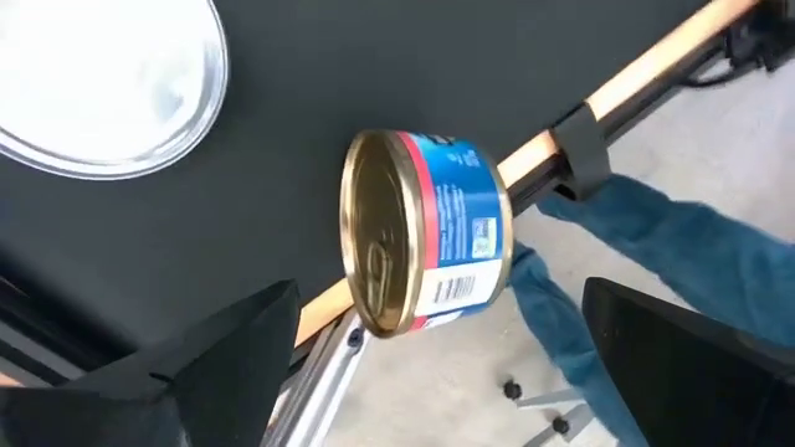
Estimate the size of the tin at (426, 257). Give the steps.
True size ≈ 6.9 cm
Endpoints: (426, 135), (426, 327)
Apparent size = 327 − 135 = 192 px
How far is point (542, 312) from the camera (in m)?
0.87
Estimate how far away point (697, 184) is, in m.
1.39
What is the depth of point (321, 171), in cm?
19.7
